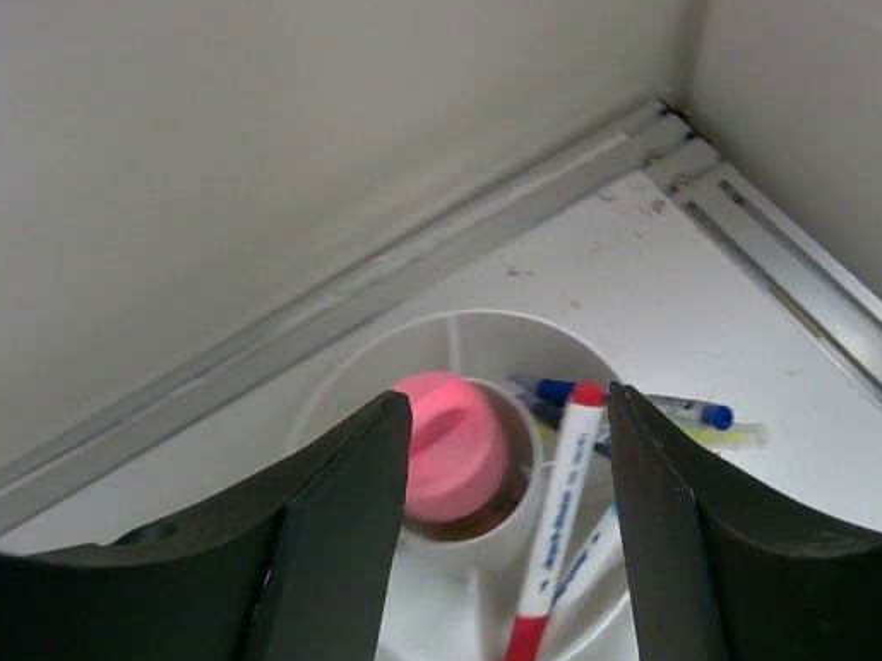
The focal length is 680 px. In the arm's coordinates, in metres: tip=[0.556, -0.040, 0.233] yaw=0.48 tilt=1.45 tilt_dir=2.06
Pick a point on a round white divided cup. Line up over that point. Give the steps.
Round white divided cup: pixel (451, 601)
Where the gripper would land: (551, 532)
Offset right in the picture ≈ -0.052 m
Offset up in the picture ≈ -0.008 m
Picture right, in the arm's axes = (cos(yaw), sin(yaw)) = (cos(0.48), sin(0.48)) = (0.887, 0.462)
Picture up, in the arm's axes = (-sin(yaw), cos(yaw)) = (-0.462, 0.887)
Move = offset right × picture right + offset up × picture up = -0.052 × (0.887, 0.462) + (-0.008) × (-0.462, 0.887) = (-0.042, -0.031) m
New position = tip + move = (0.556, -0.040) + (-0.042, -0.031) = (0.514, -0.071) m
Distance to move = √((-0.042)² + (-0.031)²) = 0.052 m
Lined up to begin with (within 0.02 m)? 0.052 ≥ 0.02, so no
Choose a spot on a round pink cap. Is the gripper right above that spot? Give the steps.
Round pink cap: pixel (458, 454)
Where the gripper would land: (551, 532)
Offset right in the picture ≈ -0.022 m
Offset up in the picture ≈ 0.008 m
Picture right, in the arm's axes = (cos(yaw), sin(yaw)) = (cos(0.48), sin(0.48)) = (0.887, 0.462)
Picture up, in the arm's axes = (-sin(yaw), cos(yaw)) = (-0.462, 0.887)
Move = offset right × picture right + offset up × picture up = -0.022 × (0.887, 0.462) + 0.008 × (-0.462, 0.887) = (-0.023, -0.003) m
New position = tip + move = (0.556, -0.040) + (-0.023, -0.003) = (0.533, -0.043) m
Distance to move = √((-0.023)² + (-0.003)²) = 0.023 m
Lined up (within 0.02 m)? 0.023 ≥ 0.02, so no
